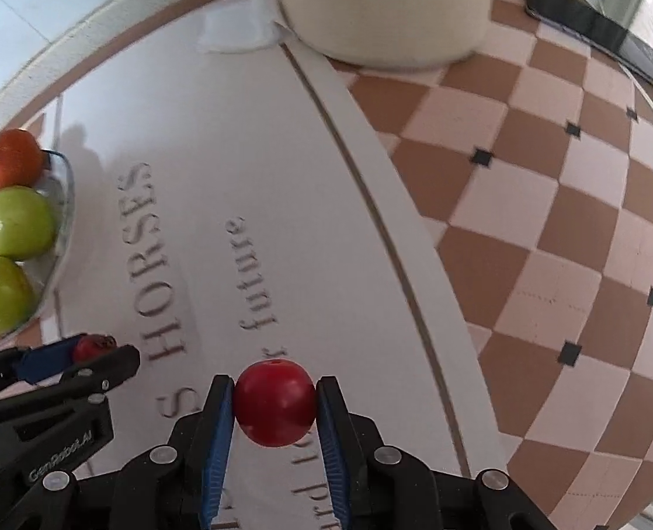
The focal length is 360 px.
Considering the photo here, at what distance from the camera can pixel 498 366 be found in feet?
0.544

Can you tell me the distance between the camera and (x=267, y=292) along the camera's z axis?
192mm

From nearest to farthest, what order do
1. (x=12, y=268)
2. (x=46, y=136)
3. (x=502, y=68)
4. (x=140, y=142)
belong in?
1. (x=12, y=268)
2. (x=502, y=68)
3. (x=140, y=142)
4. (x=46, y=136)

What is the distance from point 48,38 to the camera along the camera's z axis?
0.247 metres

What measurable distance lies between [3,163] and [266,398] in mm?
255

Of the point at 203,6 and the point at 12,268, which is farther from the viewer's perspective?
the point at 203,6

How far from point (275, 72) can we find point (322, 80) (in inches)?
1.44

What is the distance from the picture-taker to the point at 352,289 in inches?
7.35

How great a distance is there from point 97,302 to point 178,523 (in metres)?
0.198

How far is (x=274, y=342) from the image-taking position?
184 mm

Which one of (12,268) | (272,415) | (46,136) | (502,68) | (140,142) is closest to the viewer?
(272,415)

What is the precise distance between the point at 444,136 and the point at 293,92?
104mm

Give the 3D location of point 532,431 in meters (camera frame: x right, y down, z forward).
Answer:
(0.113, 0.083, 0.153)

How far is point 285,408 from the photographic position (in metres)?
0.103

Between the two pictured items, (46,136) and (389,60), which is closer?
(389,60)

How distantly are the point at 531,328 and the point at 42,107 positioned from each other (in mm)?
488

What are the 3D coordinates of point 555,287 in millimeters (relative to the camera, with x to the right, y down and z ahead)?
(129, 9, 171)

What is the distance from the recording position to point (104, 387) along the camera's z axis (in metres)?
0.131

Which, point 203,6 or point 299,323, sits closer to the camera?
point 299,323

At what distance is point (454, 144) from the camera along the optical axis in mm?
201

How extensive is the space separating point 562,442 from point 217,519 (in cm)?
19.8

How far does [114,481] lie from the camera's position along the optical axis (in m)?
0.060

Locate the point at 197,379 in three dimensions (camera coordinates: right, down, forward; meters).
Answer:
(-0.071, 0.064, 0.184)
